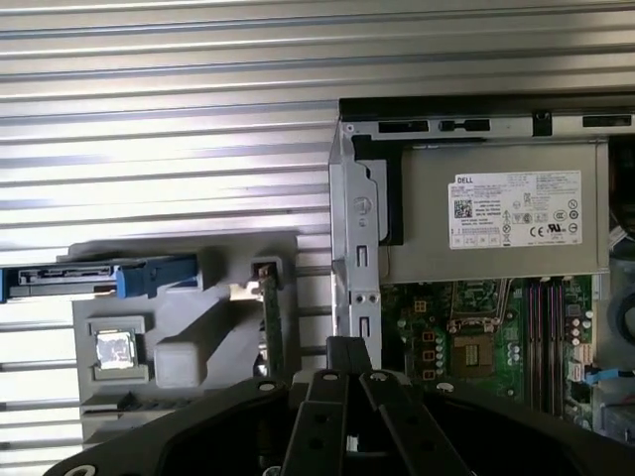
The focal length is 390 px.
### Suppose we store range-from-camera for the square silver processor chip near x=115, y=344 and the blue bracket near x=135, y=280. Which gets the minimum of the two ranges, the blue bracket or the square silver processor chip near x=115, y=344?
the blue bracket

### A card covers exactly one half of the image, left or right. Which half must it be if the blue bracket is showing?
right

